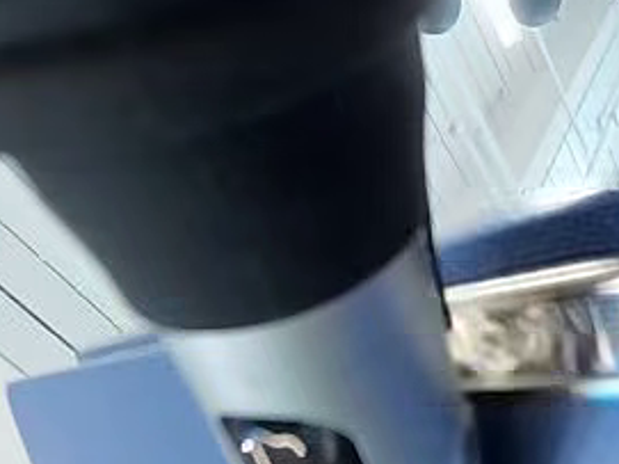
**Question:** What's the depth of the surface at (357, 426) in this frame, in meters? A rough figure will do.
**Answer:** 0.10 m

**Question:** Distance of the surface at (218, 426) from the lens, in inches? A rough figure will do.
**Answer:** 4 in

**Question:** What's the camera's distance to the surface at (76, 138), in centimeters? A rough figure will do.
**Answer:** 8 cm

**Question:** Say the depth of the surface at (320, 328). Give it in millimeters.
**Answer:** 93 mm

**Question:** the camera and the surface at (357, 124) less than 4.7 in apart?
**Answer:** Yes

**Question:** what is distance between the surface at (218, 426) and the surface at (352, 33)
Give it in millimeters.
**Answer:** 59 mm

